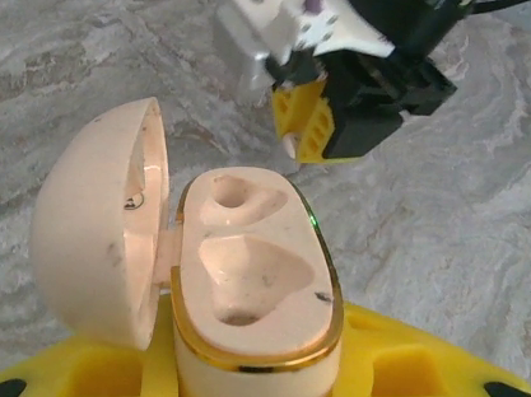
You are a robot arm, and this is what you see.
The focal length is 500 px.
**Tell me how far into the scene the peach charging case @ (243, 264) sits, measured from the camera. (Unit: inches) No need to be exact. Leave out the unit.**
3

